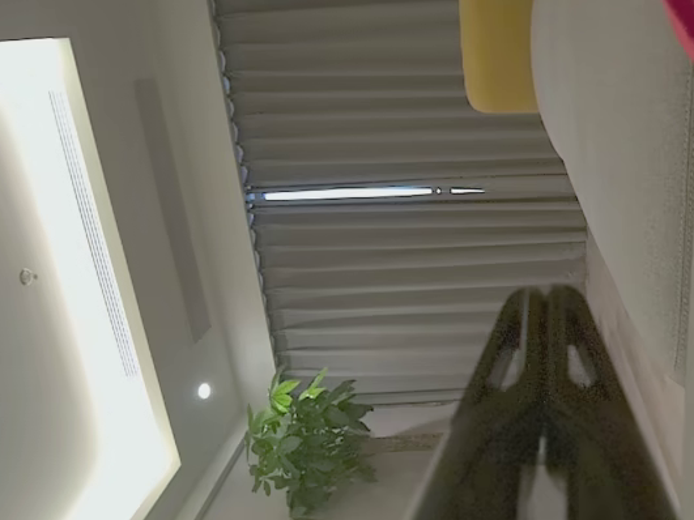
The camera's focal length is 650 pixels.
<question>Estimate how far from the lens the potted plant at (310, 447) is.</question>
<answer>3.55 m</answer>
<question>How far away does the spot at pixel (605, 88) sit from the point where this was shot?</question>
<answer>0.72 m</answer>
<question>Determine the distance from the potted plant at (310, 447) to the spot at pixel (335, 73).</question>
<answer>2.01 m</answer>
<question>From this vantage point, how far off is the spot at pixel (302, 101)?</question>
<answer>3.81 m</answer>
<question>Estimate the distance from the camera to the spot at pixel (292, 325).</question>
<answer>4.36 m</answer>
